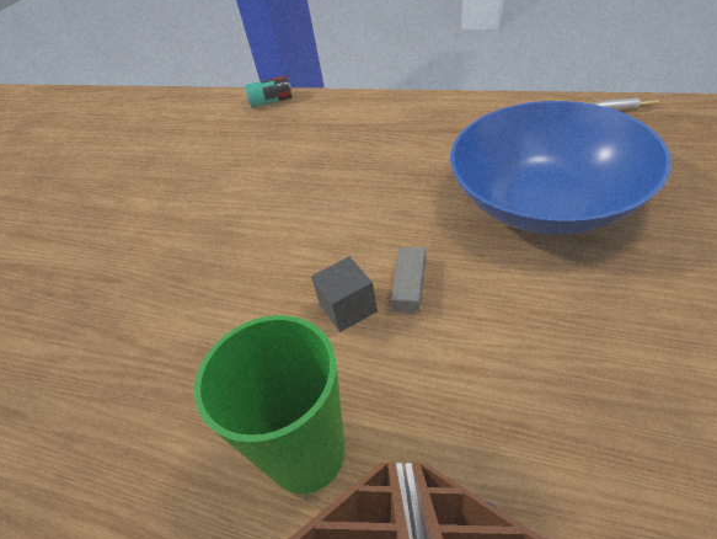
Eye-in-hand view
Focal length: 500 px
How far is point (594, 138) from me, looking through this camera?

As far as I can tell, point (594, 138) is 0.417 metres from the camera.

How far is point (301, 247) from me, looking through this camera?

As far as I can tell, point (301, 247) is 0.411 metres from the camera.

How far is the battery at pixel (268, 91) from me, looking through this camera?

As far as I can tell, the battery at pixel (268, 91) is 0.574 metres from the camera.

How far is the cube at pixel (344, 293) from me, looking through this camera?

As far as I can tell, the cube at pixel (344, 293) is 0.328 metres from the camera.

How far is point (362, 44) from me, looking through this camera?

As far as I can tell, point (362, 44) is 2.714 metres from the camera.

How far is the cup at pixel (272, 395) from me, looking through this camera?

As far as I can tell, the cup at pixel (272, 395) is 0.278 metres from the camera.

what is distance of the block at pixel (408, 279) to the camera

The z-distance from the camera to the block at pixel (408, 279) is 0.352 metres.

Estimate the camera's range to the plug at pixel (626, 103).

The depth of the plug at pixel (626, 103) is 0.473 metres.

